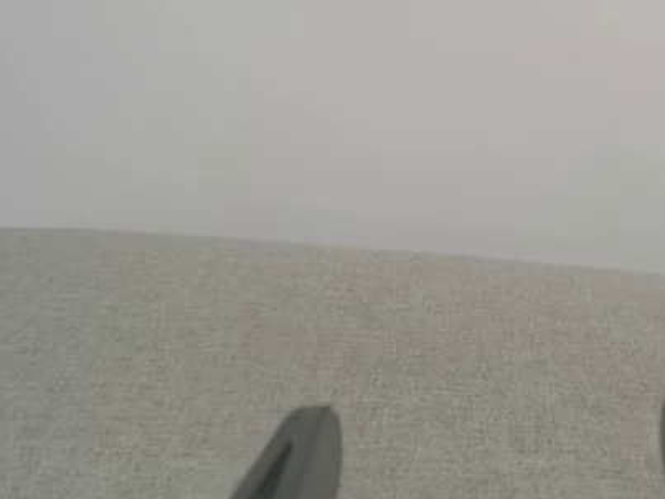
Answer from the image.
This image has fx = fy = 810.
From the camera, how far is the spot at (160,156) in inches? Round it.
around 23 inches
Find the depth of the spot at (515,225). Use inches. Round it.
around 22 inches
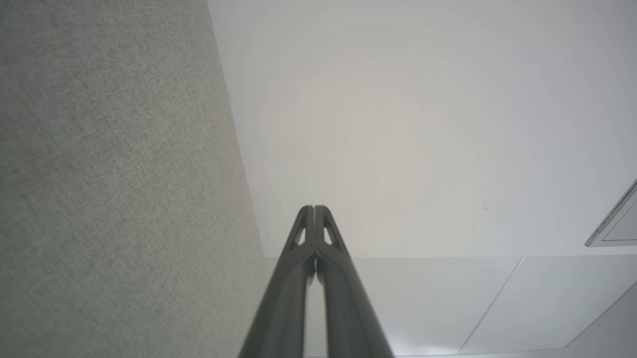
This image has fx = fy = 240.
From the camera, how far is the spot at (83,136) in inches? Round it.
around 5 inches
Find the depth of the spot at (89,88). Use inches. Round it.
around 5 inches
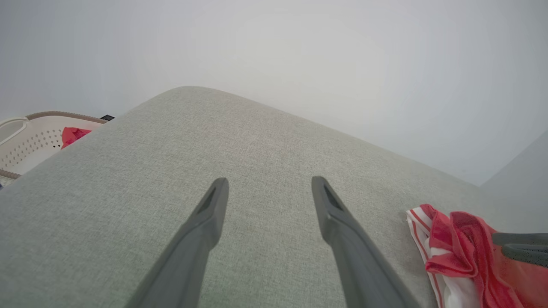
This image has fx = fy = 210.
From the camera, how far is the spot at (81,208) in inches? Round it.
around 7 inches
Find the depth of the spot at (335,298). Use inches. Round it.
around 7 inches
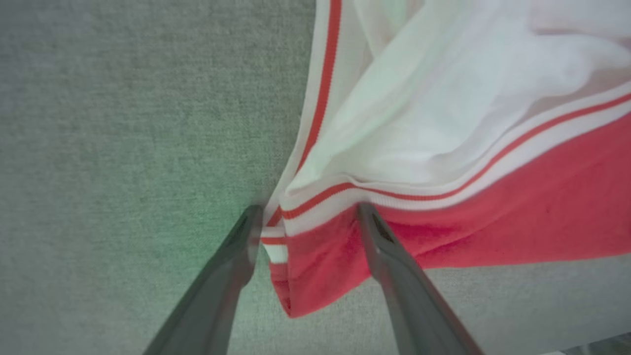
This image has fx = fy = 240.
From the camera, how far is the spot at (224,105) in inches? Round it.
around 3 inches
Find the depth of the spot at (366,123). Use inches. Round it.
around 3 inches
